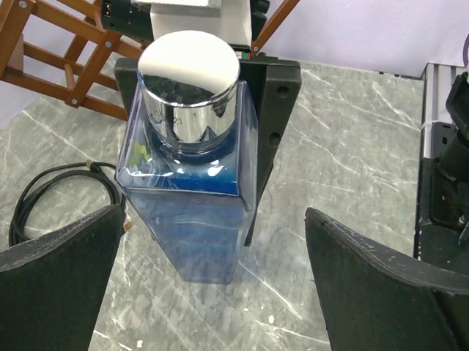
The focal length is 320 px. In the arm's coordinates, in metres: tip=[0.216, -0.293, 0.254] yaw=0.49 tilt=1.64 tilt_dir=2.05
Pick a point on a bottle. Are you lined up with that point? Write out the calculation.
Bottle: pixel (188, 155)
Where the gripper would land, going straight down: (212, 214)
Error right in the image ≈ -0.006 m
Error up in the image ≈ 0.009 m
Image right, in the arm's axes = (cos(yaw), sin(yaw)) = (cos(0.49), sin(0.49)) = (0.882, 0.471)
Image up, in the arm's axes = (-sin(yaw), cos(yaw)) = (-0.471, 0.882)
Move = error right · image right + error up · image up = -0.006 · (0.882, 0.471) + 0.009 · (-0.471, 0.882) = (-0.010, 0.005) m
Target = tip + move = (0.216, -0.293) + (-0.010, 0.005) = (0.206, -0.288) m
Length of the move = √((-0.010)² + 0.005²) = 0.011 m
Lined up (within 0.02 m)? 0.011 < 0.02, so yes
